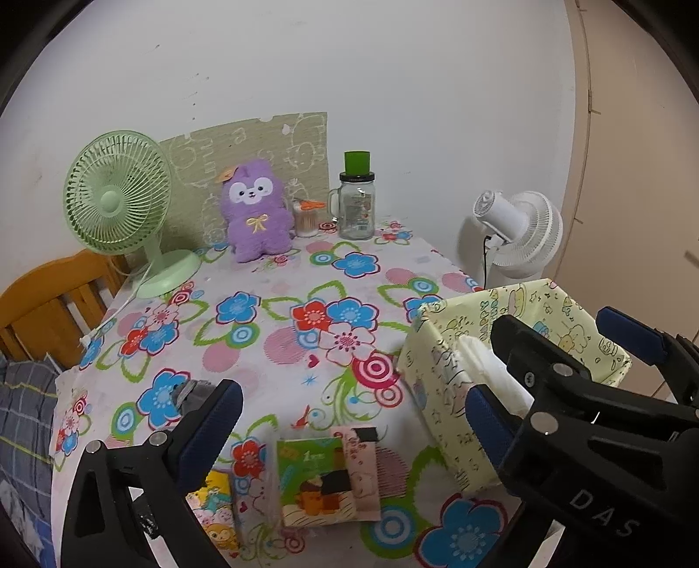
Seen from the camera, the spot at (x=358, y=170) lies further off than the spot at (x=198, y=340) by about 6.0 inches.
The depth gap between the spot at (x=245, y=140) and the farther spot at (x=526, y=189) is 12.8 inches.
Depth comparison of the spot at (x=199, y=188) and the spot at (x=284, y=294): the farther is the spot at (x=199, y=188).
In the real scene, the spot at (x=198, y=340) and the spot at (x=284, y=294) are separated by 6.0 inches, point to point.
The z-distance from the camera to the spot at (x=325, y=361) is 12.1 inches.
